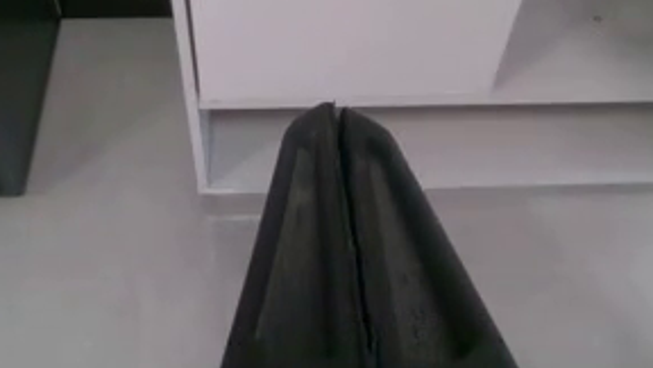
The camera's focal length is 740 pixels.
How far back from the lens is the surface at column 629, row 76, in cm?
64.6cm
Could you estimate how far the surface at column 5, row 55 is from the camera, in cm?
66.9cm
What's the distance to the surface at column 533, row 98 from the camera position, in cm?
63.5cm
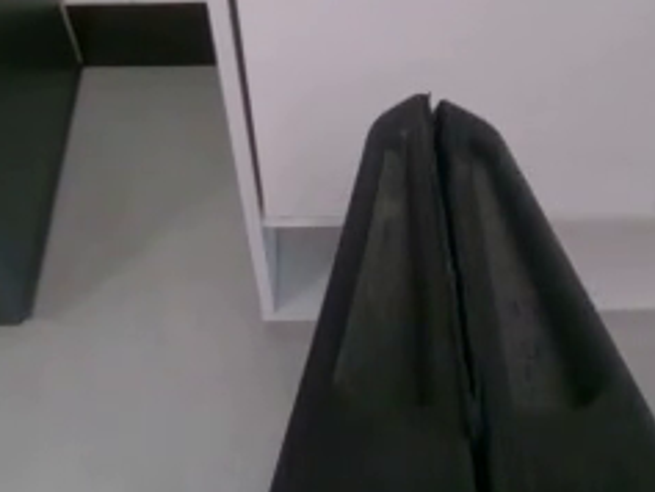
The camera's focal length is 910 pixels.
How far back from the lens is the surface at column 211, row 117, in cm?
77.8cm
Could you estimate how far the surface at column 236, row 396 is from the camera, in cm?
64.5cm
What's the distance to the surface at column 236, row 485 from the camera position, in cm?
61.3cm
